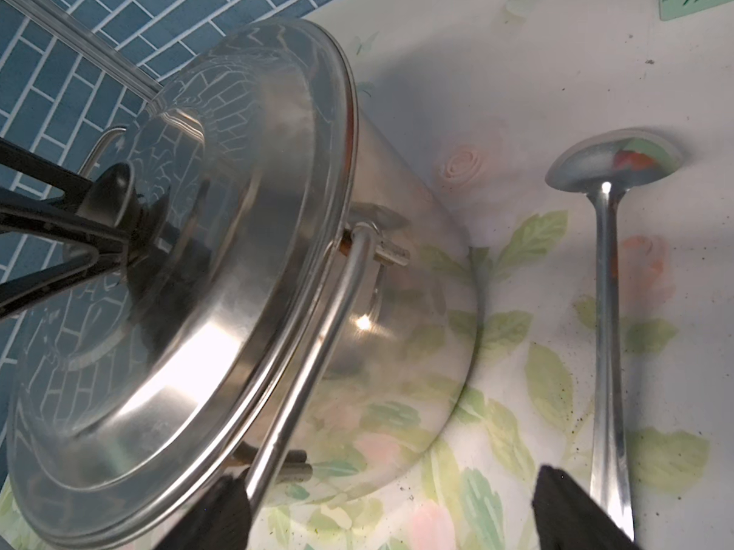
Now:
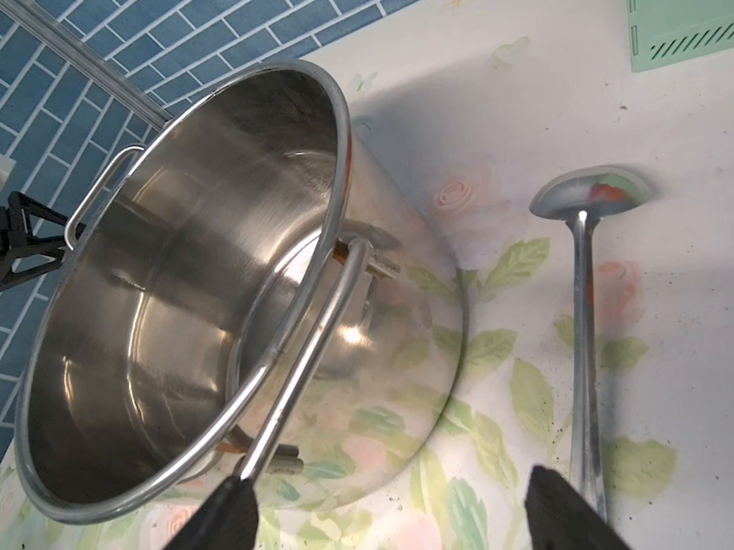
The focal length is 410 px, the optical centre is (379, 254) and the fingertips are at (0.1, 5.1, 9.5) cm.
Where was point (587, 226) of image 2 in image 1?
[611, 199]
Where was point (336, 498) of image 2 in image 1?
[346, 494]
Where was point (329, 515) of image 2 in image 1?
[339, 505]
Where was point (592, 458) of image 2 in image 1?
[616, 450]
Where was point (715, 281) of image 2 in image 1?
out of view
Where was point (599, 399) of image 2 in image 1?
[623, 386]
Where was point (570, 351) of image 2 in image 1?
[591, 335]
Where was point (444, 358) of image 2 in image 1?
[460, 344]
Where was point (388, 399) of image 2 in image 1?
[401, 392]
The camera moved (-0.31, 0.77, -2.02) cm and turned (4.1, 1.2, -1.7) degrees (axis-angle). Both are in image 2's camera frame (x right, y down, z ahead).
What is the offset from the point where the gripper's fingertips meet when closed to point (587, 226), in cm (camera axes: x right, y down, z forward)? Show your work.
In image 1: (611, 199)
Lens distortion: small, but non-square pixels can throw off triangulation
Depth ≈ 27.5 cm
Right of the camera = (x - centre x) * depth / focal length = (587 - 379) * 27.5 / 410 = 14.0 cm
Down from the camera = (y - centre y) * depth / focal length = (226 - 254) * 27.5 / 410 = -1.9 cm
Offset = (right, down, depth) - fingertips = (14.0, -1.9, 27.5) - (0.1, 5.1, 9.5) = (13.9, -7.0, 18.0) cm
Between the fingers? no
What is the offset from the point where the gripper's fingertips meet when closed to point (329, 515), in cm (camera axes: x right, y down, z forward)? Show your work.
In image 1: (339, 505)
Lens distortion: small
With the camera's turn undone = (339, 505) rotated by (-4.1, -1.2, 1.7) degrees = (320, 546)
Disparity in y = 546 - 515 = 31 px
Pixels from centre = 546 - 254 = 292 px
Depth = (focal length * move down - pixels from centre * move ahead) / disparity = (410 * 0.77 - 292 * (-2.02)) / 31 = (315.7 - (-589.84)) / 31 = 905.54 / 31 = 29.2 cm
Right of the camera ≈ -3.6 cm
Down from the camera ≈ 17.3 cm
Offset = (right, down, depth) - fingertips = (-3.6, 17.3, 29.2) - (0.1, 5.1, 9.5) = (-3.7, 12.2, 19.7) cm
Between the fingers? no
